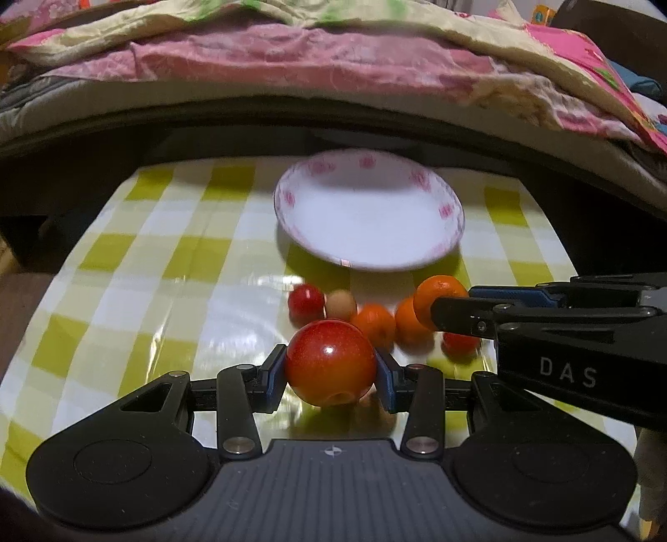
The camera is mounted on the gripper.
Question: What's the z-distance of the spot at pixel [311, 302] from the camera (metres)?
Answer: Its depth is about 0.225 metres.

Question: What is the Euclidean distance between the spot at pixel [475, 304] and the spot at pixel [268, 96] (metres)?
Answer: Roughly 0.326 metres in a straight line.

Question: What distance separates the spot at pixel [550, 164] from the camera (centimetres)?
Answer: 34.0 centimetres, roughly.

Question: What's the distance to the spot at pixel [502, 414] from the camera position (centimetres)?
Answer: Looks like 6.7 centimetres.

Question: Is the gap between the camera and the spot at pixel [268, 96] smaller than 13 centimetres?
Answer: no

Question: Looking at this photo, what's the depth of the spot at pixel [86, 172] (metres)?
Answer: The spot at pixel [86, 172] sits about 0.362 metres away.

